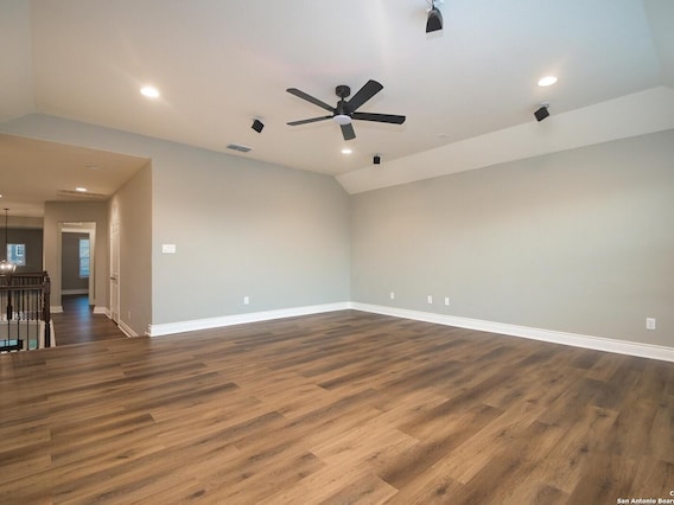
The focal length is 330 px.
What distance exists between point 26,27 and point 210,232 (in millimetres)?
3287

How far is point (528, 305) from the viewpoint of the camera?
4.88 metres

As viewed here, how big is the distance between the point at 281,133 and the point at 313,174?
2301mm

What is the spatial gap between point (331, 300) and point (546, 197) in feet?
14.6

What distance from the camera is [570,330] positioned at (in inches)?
177

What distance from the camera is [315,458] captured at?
2.01 metres

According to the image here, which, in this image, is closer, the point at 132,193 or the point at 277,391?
the point at 277,391

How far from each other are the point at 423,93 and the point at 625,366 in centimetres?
374

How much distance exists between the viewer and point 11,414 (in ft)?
8.39

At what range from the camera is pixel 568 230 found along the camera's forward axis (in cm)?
452

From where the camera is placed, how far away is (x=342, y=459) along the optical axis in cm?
199

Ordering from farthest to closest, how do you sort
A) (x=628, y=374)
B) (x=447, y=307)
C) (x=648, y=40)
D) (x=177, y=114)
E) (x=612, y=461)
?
(x=447, y=307) → (x=177, y=114) → (x=628, y=374) → (x=648, y=40) → (x=612, y=461)

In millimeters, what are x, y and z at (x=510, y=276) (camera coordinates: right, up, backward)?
(2698, -379, -5068)

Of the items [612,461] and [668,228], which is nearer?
[612,461]

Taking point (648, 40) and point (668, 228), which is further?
point (668, 228)

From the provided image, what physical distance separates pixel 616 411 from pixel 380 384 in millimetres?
1885

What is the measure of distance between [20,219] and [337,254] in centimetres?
1194

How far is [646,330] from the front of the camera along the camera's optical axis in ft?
13.0

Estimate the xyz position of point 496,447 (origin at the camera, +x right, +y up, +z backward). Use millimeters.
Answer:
(1033, -1264, -2115)

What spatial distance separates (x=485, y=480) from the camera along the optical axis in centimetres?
180

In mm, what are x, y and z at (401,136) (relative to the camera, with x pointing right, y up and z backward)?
(956, 1704, -4838)

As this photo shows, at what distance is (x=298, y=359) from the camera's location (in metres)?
3.87

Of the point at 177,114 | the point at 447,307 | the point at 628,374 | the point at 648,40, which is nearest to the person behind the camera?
the point at 648,40
